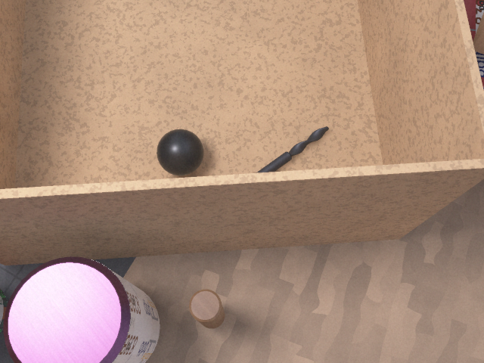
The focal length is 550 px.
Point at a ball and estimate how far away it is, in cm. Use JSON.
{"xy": [180, 152], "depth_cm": 40.0}
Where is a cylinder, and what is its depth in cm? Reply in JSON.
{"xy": [207, 308], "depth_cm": 31.8}
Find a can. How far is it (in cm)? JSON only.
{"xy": [79, 316], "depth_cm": 28.2}
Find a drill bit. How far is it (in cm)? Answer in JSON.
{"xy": [293, 151], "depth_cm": 43.1}
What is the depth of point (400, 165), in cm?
25.7
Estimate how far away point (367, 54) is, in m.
0.460
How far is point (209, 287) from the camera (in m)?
0.407
